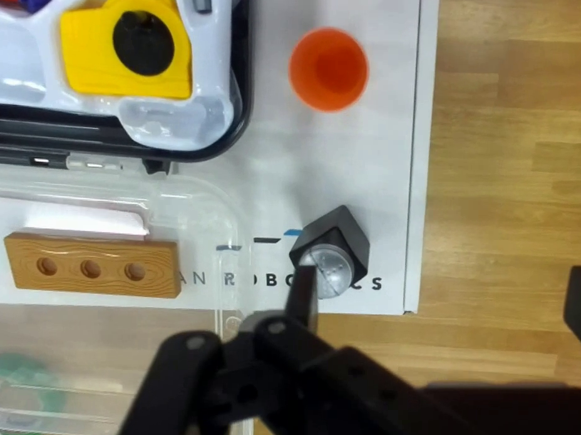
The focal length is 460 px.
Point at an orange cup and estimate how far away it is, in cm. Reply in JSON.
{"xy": [328, 70], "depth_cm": 25.9}
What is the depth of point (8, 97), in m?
0.24
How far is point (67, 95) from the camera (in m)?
0.24
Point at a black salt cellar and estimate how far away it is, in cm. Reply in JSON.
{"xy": [352, 232], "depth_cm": 27.6}
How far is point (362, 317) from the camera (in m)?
0.46
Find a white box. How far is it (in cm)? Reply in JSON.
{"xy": [326, 162], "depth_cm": 29.6}
